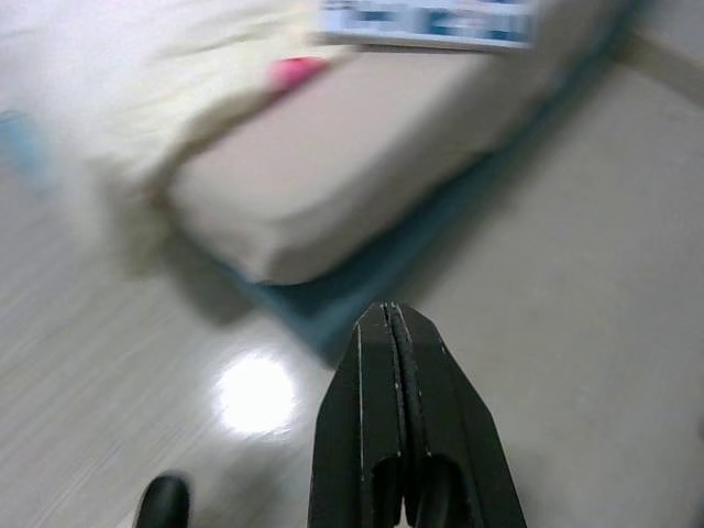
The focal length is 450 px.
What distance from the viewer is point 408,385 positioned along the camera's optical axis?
7.6 cm

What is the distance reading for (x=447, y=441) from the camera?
6.7 centimetres

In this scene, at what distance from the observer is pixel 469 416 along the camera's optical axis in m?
0.07

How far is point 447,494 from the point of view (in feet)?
0.22

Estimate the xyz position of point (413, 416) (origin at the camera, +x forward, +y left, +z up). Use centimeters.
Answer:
(7.1, -1.0, -2.5)

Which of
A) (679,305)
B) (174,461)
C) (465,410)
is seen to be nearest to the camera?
(465,410)

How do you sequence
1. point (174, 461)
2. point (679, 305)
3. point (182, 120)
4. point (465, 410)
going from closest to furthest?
point (465, 410) < point (182, 120) < point (174, 461) < point (679, 305)

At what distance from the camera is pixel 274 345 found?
0.74m

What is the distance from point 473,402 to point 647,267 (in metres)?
0.92

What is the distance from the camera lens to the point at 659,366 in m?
0.78

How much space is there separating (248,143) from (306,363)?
42.7cm

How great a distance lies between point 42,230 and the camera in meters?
0.83

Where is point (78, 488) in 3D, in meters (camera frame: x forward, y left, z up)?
(0.645, 0.398, -0.337)

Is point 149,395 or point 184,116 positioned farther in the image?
point 149,395

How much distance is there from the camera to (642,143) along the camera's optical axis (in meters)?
0.93

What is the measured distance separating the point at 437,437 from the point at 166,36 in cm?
43.6

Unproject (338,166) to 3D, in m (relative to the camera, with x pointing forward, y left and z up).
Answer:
(0.405, 0.012, 0.084)

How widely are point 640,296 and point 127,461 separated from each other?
913 mm

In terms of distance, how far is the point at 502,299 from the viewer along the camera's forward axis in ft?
2.62

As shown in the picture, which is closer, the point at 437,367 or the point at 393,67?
the point at 437,367

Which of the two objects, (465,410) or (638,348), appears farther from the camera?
(638,348)

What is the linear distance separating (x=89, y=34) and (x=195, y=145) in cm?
13.9

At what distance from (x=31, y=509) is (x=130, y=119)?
602mm
